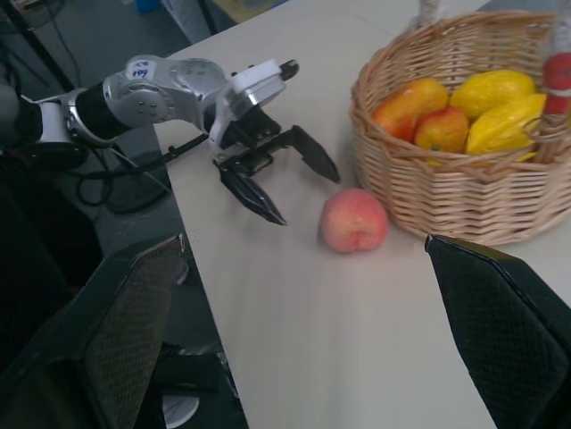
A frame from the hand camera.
Seen from the camera, the basket at (464, 197) lies at a depth of 262 mm.
The estimated width of the peach at (355, 220) is 58 mm.
From the lens, the peach at (355, 220) is about 300 mm away.
Taking depth into account, the basket at (464, 197) and the peach at (355, 220) are 85 mm apart.
